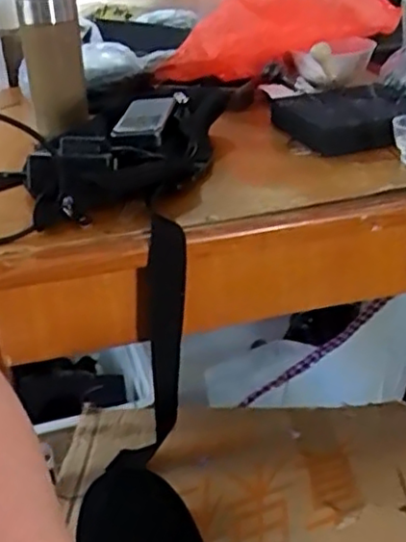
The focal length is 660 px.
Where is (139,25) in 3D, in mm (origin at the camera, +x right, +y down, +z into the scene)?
(-99, -377, 996)

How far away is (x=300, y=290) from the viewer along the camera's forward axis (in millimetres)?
628

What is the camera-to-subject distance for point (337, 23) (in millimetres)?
839

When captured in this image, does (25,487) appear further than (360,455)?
No

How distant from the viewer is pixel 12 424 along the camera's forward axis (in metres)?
0.370

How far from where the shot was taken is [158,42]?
0.969m

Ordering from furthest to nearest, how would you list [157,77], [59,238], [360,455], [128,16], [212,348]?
[212,348], [128,16], [157,77], [360,455], [59,238]

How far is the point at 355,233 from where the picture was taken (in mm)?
595

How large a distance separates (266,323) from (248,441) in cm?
53.8

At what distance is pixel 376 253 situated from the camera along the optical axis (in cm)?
62.0

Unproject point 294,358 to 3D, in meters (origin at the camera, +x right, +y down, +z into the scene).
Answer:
(0.155, 0.146, 1.127)

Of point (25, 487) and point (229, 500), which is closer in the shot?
point (25, 487)

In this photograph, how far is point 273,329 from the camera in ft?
4.169

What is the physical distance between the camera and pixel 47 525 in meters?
0.337

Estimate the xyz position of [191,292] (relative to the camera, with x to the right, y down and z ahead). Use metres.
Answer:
(-0.010, 0.019, 0.623)

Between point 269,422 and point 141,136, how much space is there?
34.8cm

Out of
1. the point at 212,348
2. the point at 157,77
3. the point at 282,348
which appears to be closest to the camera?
the point at 157,77

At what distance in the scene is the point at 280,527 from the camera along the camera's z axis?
2.043 ft

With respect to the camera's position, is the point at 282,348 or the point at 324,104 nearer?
the point at 324,104

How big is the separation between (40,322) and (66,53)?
0.351 meters

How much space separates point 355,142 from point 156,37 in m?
0.428

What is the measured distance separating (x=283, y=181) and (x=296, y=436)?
0.910 ft

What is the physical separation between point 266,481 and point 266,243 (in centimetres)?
24.4
